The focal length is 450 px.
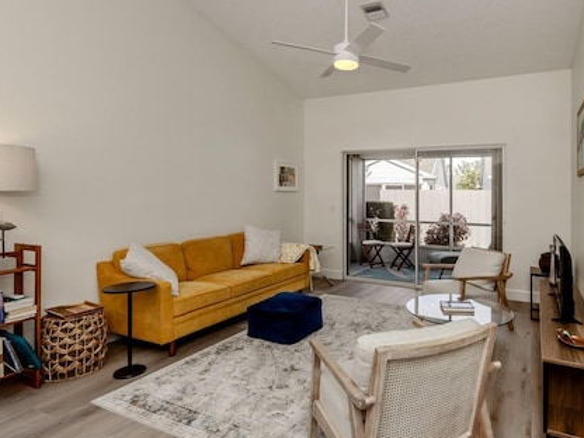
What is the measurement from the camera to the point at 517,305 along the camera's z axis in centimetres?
572

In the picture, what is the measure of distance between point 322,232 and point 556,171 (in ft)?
11.5

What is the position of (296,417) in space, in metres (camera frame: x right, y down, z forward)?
(0.03, 1.24, 2.65)

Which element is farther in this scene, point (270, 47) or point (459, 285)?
point (270, 47)

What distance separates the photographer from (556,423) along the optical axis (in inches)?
94.5

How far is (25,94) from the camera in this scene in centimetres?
360

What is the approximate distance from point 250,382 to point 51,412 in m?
1.33

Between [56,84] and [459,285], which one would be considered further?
[459,285]

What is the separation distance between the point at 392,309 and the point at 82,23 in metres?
4.37

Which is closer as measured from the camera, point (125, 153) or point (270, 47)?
point (125, 153)

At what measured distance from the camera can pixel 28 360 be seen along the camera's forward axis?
3102 millimetres

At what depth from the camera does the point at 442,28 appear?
5.23 metres

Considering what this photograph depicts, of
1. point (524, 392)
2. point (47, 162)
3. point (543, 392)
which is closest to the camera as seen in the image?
point (543, 392)

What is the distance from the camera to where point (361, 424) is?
167 centimetres

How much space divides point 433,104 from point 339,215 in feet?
7.17

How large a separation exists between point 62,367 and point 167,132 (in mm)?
2742

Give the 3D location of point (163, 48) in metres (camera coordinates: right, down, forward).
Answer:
(-1.39, -1.81, 5.01)

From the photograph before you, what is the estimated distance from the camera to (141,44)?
4.72 m

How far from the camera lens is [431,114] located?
673 cm

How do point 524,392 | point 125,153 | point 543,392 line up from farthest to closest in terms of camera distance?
point 125,153 > point 524,392 > point 543,392

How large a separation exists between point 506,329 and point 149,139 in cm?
421

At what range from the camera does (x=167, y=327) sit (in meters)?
3.75

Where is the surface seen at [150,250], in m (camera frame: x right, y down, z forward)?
(-1.45, 0.34, 4.54)
